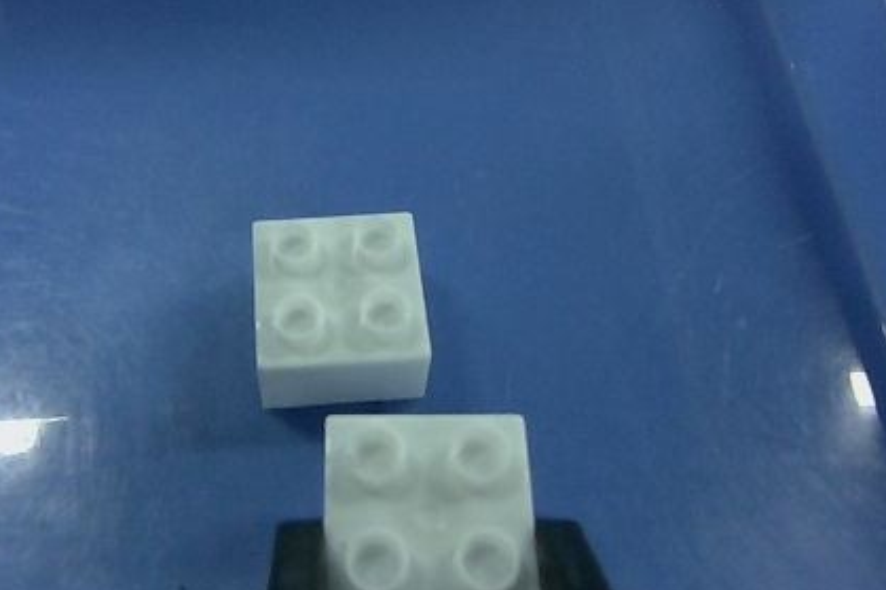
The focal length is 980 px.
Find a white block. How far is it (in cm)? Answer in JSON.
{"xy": [339, 303], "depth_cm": 18.5}
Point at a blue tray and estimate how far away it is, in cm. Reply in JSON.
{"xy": [616, 26], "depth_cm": 25.3}
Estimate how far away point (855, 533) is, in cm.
18.3
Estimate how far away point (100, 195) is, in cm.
22.1
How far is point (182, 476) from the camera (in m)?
0.187
